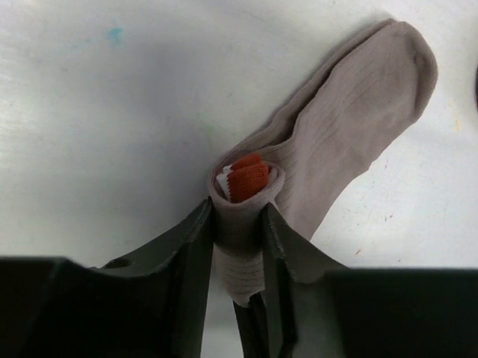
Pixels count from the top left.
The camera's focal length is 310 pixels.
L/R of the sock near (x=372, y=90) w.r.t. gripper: Right
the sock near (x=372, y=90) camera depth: 0.184 meters
